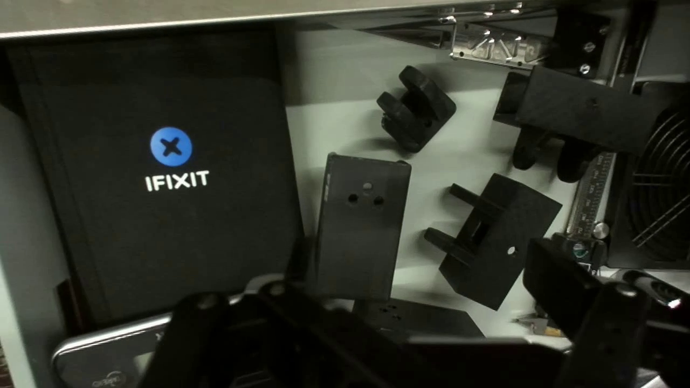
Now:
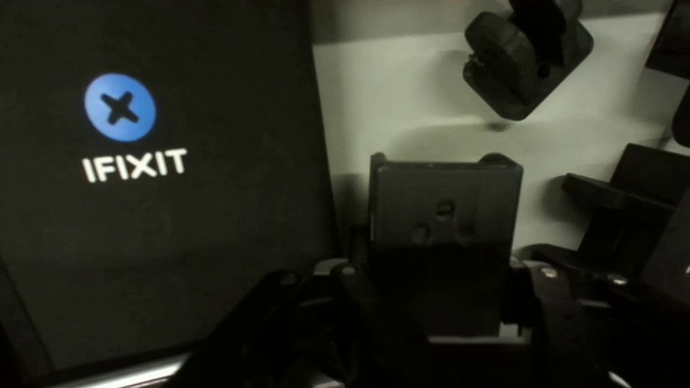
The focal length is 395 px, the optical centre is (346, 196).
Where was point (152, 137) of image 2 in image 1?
[189, 163]
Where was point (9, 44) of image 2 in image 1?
[110, 110]
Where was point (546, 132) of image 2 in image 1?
[436, 159]
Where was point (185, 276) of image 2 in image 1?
[204, 252]
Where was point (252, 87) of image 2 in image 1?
[249, 134]
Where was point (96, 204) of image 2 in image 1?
[151, 204]
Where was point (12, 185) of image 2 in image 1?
[100, 192]
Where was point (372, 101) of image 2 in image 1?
[325, 140]
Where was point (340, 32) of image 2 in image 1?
[304, 99]
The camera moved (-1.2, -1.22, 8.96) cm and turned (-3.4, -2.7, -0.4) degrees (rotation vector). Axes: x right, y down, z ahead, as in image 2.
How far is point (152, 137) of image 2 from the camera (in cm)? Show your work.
In image 1: (189, 163)
Lens distortion: small
With the camera's turn undone = (189, 163) rotated by (3.4, 2.7, 0.4) degrees = (210, 139)
Disparity in x = 210 - 152 = 58 px
Pixels from centre = 210 - 346 = -136 px
Depth = (focal length * move right - pixels from centre * move ahead) / disparity = (395 * (-1.2) - (-136) * 8.96) / 58 = (-474 - (-1218.56)) / 58 = 744.56 / 58 = 12.8 cm
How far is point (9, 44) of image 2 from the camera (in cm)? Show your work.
In image 1: (110, 110)
Lens distortion: small
With the camera's turn undone = (110, 110) rotated by (3.4, 2.7, 0.4) degrees = (132, 86)
Disparity in x = 132 - 9 = 123 px
Pixels from centre = 132 - 346 = -214 px
Depth = (focal length * move right - pixels from centre * move ahead) / disparity = (395 * (-1.2) - (-214) * 8.96) / 123 = (-474 - (-1917.44)) / 123 = 1443.44 / 123 = 11.7 cm
